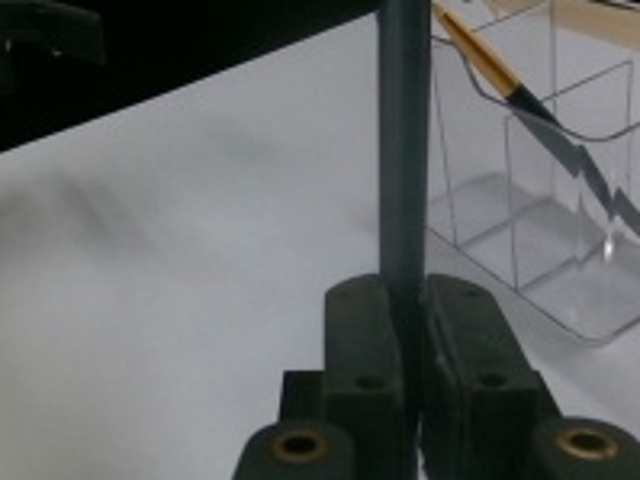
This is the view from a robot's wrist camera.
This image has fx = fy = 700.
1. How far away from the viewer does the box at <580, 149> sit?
It's 20.9 cm away.
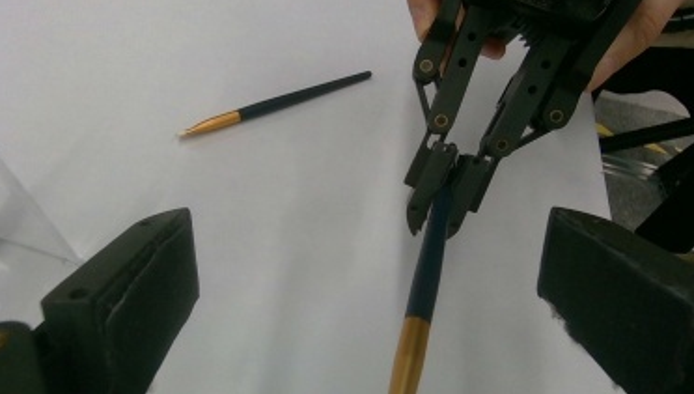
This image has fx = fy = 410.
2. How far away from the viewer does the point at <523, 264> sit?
It's 24.6 cm away.
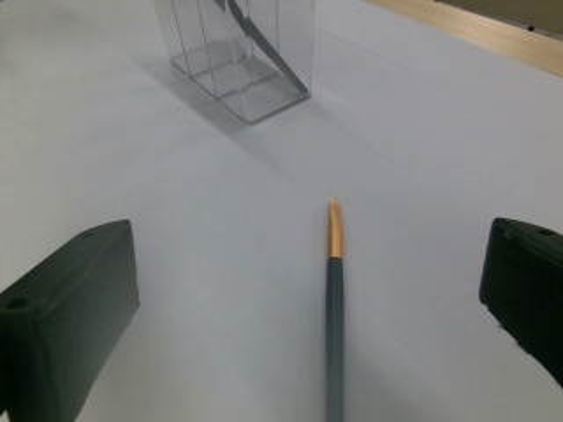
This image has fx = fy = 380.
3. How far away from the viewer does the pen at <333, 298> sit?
It's 16.8 cm away.
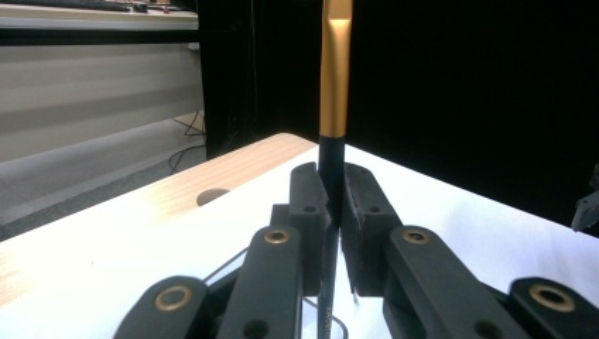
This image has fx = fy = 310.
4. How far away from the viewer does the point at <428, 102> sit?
It's 98.9 cm away.
